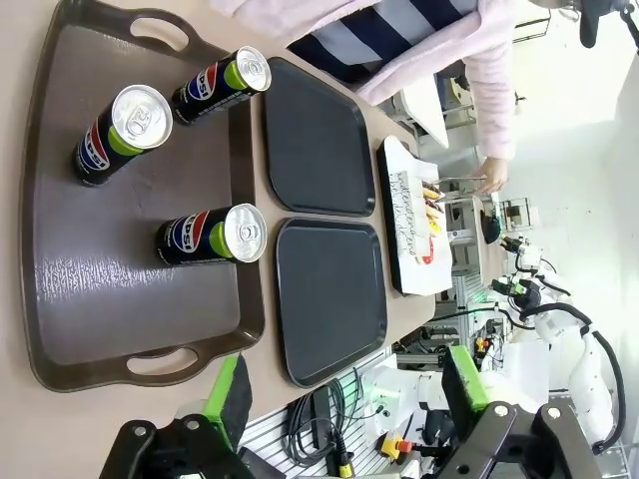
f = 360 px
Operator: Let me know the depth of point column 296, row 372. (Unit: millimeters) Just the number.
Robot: 521
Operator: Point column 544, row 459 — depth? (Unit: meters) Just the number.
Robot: 0.075
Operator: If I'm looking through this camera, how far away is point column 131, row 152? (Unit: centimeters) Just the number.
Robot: 23.4
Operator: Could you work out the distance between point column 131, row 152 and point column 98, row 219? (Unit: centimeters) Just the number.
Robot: 11.3
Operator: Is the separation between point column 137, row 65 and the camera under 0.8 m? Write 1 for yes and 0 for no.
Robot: 1
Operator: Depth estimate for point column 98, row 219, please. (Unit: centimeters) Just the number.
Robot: 30.5
